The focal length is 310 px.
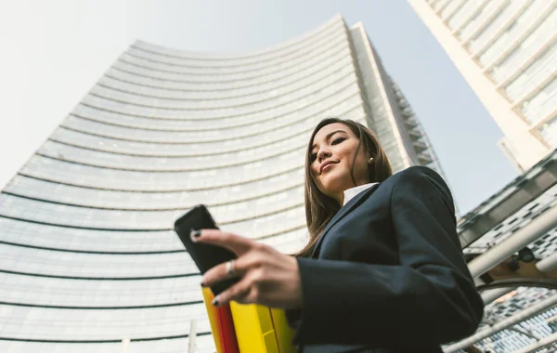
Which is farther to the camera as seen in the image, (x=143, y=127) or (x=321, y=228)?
(x=143, y=127)

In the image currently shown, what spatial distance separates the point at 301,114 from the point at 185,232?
4241cm

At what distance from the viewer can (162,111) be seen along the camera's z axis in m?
45.7

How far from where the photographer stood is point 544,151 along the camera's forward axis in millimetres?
19750

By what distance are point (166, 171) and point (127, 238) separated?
9.83 meters

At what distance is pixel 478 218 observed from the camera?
4.04m

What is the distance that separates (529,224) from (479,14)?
1273 inches

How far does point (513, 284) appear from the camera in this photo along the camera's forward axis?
437 cm

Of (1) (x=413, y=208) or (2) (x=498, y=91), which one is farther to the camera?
(2) (x=498, y=91)

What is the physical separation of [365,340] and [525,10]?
33.4 metres

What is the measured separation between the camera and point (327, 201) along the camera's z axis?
179 cm

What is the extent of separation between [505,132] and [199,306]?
28.6 meters

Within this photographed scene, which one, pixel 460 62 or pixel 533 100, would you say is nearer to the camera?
pixel 533 100

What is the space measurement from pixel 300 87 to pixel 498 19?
83.0 ft

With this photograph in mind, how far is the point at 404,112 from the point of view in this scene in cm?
4266

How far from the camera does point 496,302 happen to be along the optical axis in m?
5.89

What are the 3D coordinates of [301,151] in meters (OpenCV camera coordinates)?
(2.76, -2.98, 37.38)

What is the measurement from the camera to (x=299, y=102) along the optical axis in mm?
44094

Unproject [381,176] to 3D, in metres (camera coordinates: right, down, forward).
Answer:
(0.52, 0.00, 1.56)

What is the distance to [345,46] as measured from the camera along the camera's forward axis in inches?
1804

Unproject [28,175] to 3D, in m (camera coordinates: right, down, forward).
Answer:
(-27.41, -0.15, 33.78)

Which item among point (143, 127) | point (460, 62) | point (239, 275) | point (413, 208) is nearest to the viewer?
point (239, 275)

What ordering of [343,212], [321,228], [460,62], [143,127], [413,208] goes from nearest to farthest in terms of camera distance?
[413,208]
[343,212]
[321,228]
[460,62]
[143,127]
